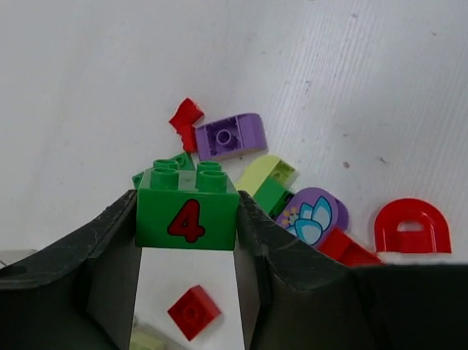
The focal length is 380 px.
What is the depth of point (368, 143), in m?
0.307
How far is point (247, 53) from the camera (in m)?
0.359
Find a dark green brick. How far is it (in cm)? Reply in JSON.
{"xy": [186, 217], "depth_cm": 11.9}
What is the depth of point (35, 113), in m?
0.454
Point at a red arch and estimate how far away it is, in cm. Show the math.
Position in the image: (413, 226)
Edges: (412, 198), (412, 253)
Span in the image = 253 − 198 = 55 px
Actual span ≈ 3.9 cm
Distance = focal length × actual span / span in the image = 380 × 3.9 / 55 = 26.9 cm
